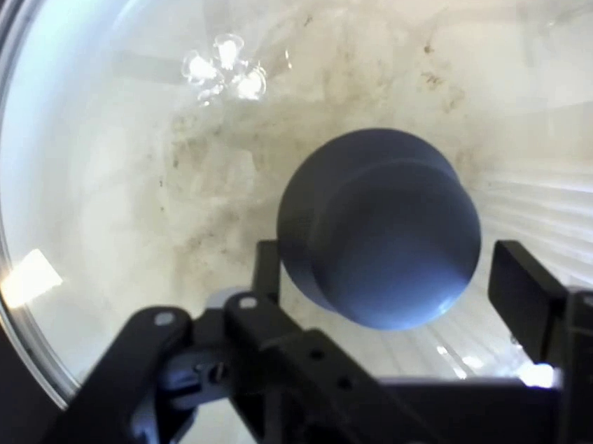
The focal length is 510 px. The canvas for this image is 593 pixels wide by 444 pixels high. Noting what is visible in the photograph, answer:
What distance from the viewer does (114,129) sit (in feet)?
0.788

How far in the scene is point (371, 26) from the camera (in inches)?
9.67

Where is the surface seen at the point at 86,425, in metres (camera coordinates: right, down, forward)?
(-0.034, 0.033, 0.084)

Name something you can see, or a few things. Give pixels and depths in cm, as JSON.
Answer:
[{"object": "dark knob", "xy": [393, 243], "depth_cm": 15.0}]

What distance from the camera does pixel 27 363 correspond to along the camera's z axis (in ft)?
0.637

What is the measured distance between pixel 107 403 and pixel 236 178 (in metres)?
0.175

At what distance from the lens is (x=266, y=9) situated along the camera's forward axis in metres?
0.236

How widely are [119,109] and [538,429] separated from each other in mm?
214

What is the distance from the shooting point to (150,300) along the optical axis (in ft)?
0.871

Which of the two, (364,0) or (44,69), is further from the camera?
(364,0)

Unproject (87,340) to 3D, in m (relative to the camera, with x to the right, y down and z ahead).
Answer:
(-0.105, 0.060, 0.260)

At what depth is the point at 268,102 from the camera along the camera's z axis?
24.8 cm

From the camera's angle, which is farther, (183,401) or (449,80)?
(449,80)

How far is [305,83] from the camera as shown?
0.815 feet

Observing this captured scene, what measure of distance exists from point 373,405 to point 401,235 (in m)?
0.076

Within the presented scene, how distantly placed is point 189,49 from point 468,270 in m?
0.160

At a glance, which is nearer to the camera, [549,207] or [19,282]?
[19,282]

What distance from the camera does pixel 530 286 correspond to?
13.9cm
